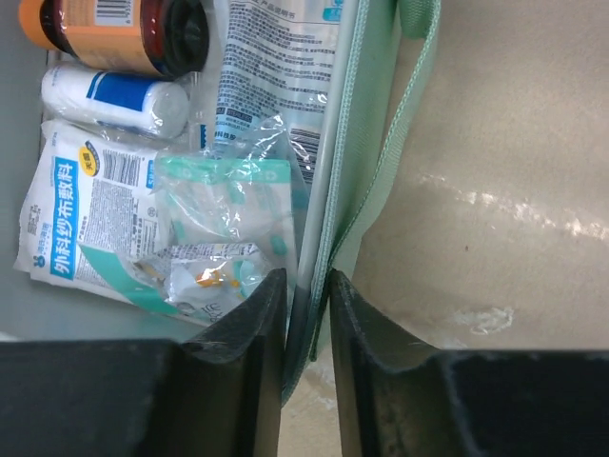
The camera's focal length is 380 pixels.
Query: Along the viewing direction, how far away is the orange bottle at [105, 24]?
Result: 18.1 centimeters
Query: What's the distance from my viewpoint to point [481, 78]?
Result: 18.4 centimeters
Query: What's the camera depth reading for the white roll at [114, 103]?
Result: 19.8 centimeters
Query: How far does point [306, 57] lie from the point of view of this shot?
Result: 18.6 centimeters
